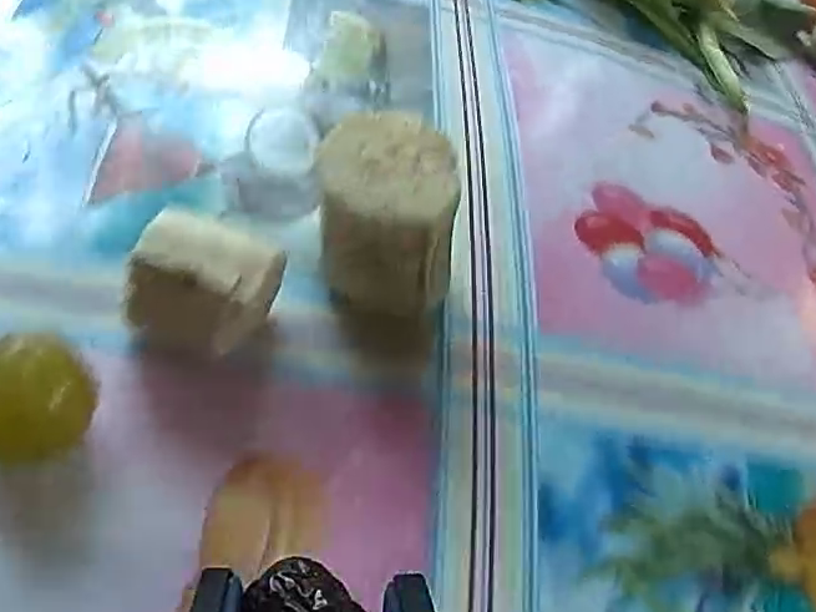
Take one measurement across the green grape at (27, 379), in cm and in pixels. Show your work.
Real size ≈ 2.2 cm
Endpoints: (27, 333), (27, 461)
Apparent size = 461 - 333 = 128 px
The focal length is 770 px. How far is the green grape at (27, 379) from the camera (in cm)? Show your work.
Distance from the camera = focal length · real size / apparent size = 770 · 2.2 / 128 = 13.2 cm
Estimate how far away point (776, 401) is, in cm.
17.1
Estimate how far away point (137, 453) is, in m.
0.139
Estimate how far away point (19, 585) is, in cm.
12.4
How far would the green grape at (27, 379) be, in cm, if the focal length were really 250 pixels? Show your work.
Distance from the camera = focal length · real size / apparent size = 250 · 2.2 / 128 = 4.3 cm
